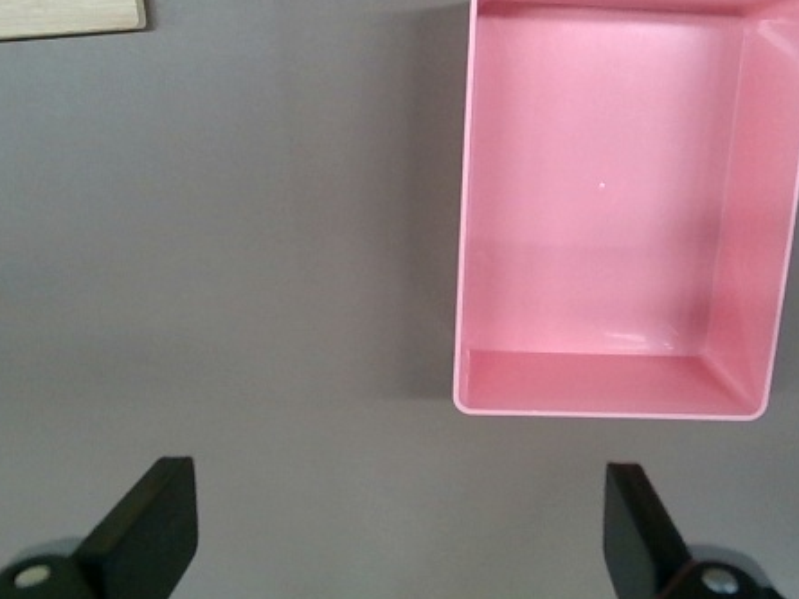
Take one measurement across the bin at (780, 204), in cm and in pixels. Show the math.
Actual size ~ 25.3 cm
Edge pixels: (463, 190), (795, 207)
Size in pixels = sqrt((795 - 463)**2 + (207 - 190)**2) = 332 px
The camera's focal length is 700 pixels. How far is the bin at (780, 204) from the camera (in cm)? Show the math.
Depth = focal length * actual size / size in pixels = 700 * 25.3 / 332 = 53.3 cm
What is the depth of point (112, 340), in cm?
60.9
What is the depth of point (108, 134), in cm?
57.1
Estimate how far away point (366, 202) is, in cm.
58.8
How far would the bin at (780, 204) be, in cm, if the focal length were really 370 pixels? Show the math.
Depth = focal length * actual size / size in pixels = 370 * 25.3 / 332 = 28.2 cm
